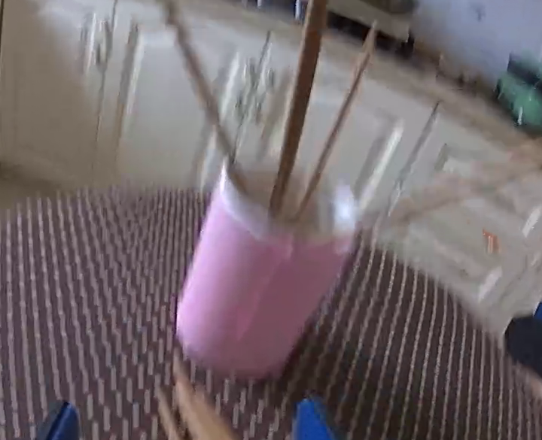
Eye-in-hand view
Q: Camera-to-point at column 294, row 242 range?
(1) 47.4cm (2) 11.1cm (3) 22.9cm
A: 3
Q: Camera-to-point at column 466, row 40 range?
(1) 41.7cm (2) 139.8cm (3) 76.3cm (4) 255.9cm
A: 2
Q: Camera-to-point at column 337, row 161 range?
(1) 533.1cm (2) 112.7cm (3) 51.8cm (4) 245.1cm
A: 2
